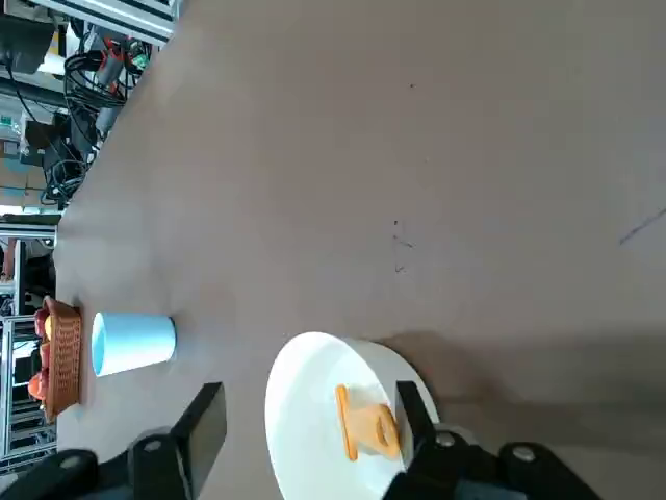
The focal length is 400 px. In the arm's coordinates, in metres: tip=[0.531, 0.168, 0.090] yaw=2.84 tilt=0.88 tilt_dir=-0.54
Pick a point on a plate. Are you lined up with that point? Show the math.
Plate: at (313, 406)
Where the gripper would land, going straight down: (450, 360)
Gap right in the picture ≈ -0.092 m
Gap up in the picture ≈ -0.040 m
Picture right, in the arm's axes = (cos(yaw), sin(yaw)) = (cos(2.84), sin(2.84)) = (-0.955, 0.297)
Picture up, in the arm's axes = (-sin(yaw), cos(yaw)) = (-0.297, -0.955)
Move = gap right × picture right + gap up × picture up = -0.092 × (-0.955, 0.297) + (-0.040) × (-0.297, -0.955) = (0.100, 0.011) m
Goal = tip + move = (0.531, 0.168) + (0.100, 0.011) = (0.631, 0.179) m
Length of the move = √(0.100² + 0.011²) = 0.101 m
Lined up (within 0.02 m)? 0.101 ≥ 0.02, so no
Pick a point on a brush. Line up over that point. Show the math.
Brush: at (364, 423)
Where the gripper would land, going straight down: (450, 360)
Gap right in the picture ≈ -0.041 m
Gap up in the picture ≈ -0.038 m
Picture right, in the arm's axes = (cos(yaw), sin(yaw)) = (cos(2.84), sin(2.84)) = (-0.955, 0.297)
Picture up, in the arm's axes = (-sin(yaw), cos(yaw)) = (-0.297, -0.955)
Move = gap right × picture right + gap up × picture up = -0.041 × (-0.955, 0.297) + (-0.038) × (-0.297, -0.955) = (0.050, 0.024) m
Goal = tip + move = (0.531, 0.168) + (0.050, 0.024) = (0.581, 0.192) m
Length of the move = √(0.050² + 0.024²) = 0.055 m
Already lined up (within 0.02 m)? 0.055 ≥ 0.02, so no
